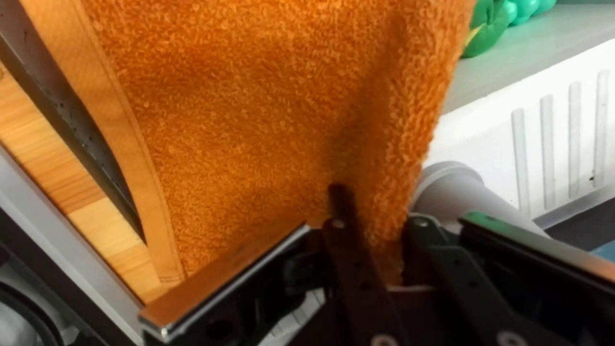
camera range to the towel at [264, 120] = 5.9in.
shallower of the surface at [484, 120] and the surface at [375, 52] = The surface at [375, 52].
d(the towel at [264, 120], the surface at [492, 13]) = 6.4in.
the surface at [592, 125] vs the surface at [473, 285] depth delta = 4.6in.
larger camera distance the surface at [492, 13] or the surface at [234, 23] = The surface at [492, 13].
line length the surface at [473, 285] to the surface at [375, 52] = 3.3in.
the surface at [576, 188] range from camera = 8.8in.
